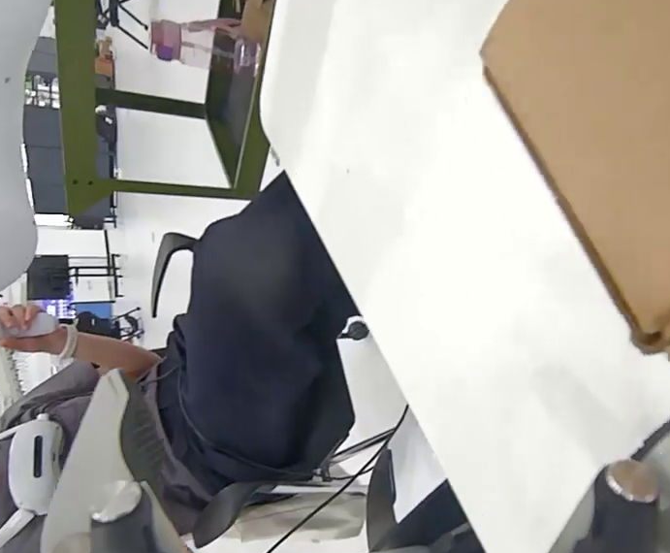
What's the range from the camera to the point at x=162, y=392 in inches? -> Somewhere near 32.8 in.
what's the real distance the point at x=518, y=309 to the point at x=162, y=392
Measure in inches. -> About 30.1 in, straight-line.
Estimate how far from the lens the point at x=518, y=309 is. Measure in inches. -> Close to 8.1 in.
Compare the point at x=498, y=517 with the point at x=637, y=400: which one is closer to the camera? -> The point at x=637, y=400 is nearer.
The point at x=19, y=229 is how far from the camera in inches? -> The point at x=19, y=229 sits about 15.6 in away.
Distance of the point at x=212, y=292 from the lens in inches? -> Maybe 23.7 in.
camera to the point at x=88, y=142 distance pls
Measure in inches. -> Roughly 33.4 in.
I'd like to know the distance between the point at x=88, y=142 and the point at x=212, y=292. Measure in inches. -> I'd say 17.1 in.
